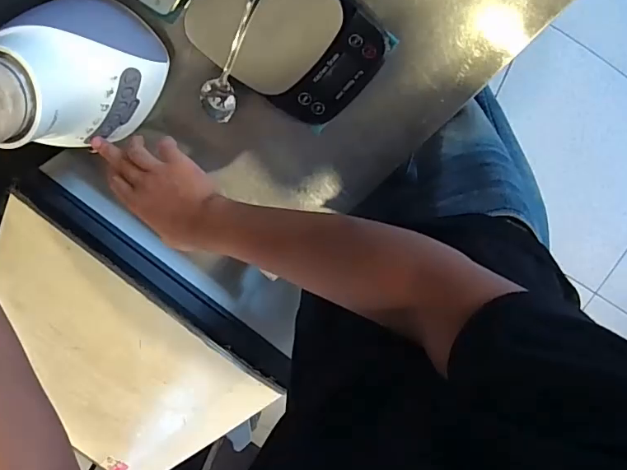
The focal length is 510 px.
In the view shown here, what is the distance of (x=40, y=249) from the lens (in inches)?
25.60

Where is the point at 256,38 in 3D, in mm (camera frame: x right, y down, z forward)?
(-51, -208, 505)

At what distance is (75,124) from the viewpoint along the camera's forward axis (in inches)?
19.97

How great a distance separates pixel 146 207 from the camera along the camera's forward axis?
1.652 feet

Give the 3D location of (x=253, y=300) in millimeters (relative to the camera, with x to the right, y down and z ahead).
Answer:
(-91, 99, 760)

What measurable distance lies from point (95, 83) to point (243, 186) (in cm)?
23.0

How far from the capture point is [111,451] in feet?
3.008

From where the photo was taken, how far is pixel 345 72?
52.9cm

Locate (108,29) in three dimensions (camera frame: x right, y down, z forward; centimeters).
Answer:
(-21.1, -23.4, 49.3)

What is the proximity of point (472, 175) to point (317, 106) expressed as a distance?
18.6 centimetres

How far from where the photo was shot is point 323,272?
38.9cm

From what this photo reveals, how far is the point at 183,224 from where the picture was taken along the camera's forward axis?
0.494 meters

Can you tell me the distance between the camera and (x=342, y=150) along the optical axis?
58.9cm

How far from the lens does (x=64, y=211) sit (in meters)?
0.647
